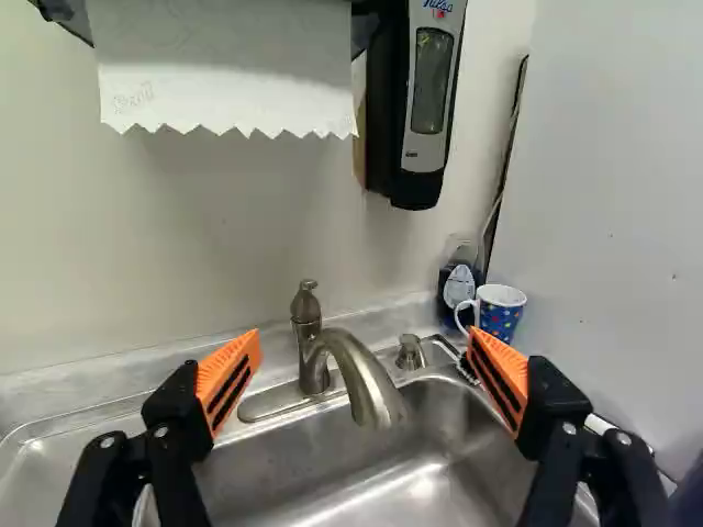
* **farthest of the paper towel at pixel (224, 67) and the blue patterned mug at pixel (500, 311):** The blue patterned mug.
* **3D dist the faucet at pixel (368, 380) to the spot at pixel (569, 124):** 48cm.
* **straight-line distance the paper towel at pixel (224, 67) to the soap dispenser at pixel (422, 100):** 26cm.
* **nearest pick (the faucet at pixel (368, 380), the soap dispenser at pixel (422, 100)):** The faucet.
